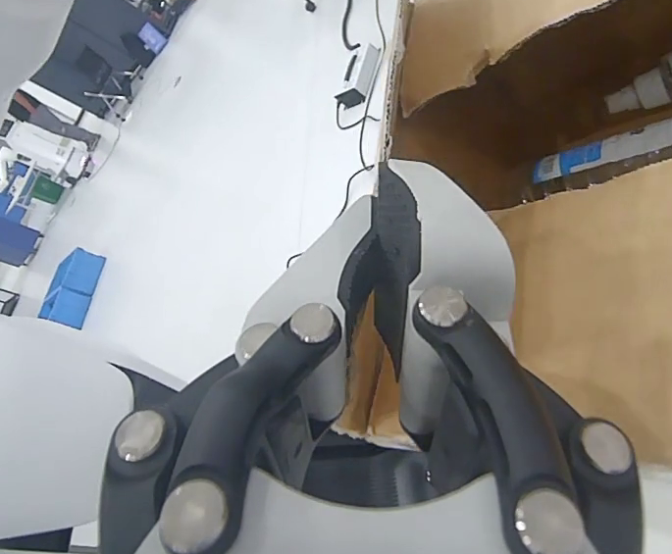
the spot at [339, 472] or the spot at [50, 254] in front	the spot at [339, 472]
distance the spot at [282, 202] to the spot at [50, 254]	3.24 m
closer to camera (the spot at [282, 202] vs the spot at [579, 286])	the spot at [579, 286]
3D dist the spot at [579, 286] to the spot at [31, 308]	4.60 m
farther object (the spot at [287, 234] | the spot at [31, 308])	the spot at [31, 308]
